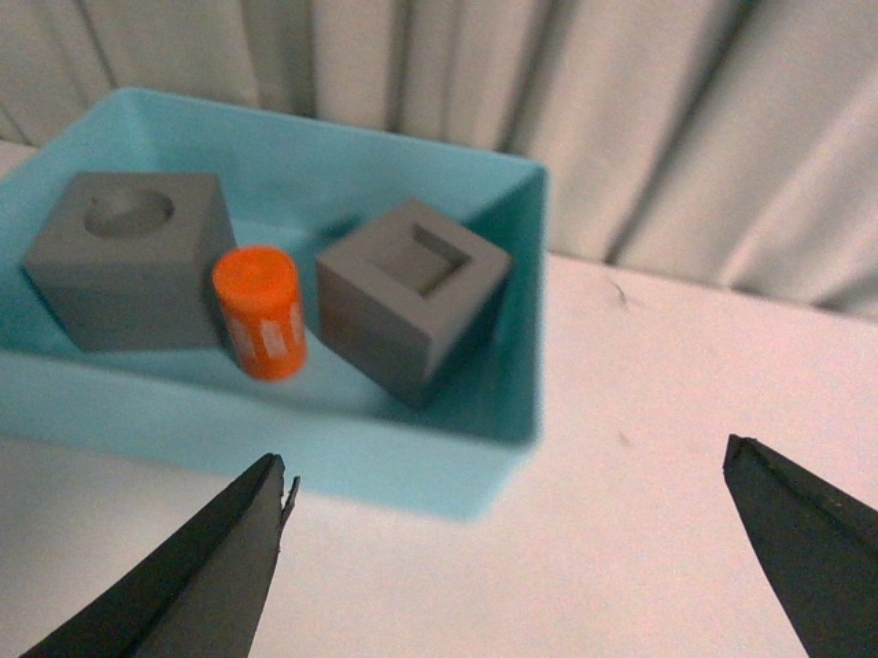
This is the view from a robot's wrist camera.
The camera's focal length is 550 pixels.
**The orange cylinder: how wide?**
43 millimeters

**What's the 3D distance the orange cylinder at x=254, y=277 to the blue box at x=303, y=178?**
148 millimeters

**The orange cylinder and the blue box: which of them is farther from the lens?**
the blue box

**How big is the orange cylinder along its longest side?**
88 millimeters

